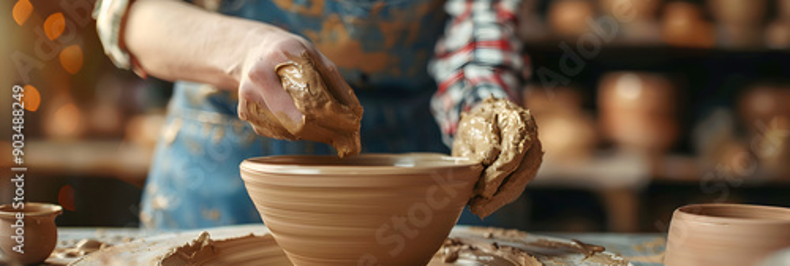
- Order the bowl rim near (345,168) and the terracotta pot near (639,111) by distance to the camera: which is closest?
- The bowl rim.
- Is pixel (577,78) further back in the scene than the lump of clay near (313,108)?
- Yes.
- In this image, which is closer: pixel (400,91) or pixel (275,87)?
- Pixel (275,87).
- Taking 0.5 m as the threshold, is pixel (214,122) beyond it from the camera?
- Yes.
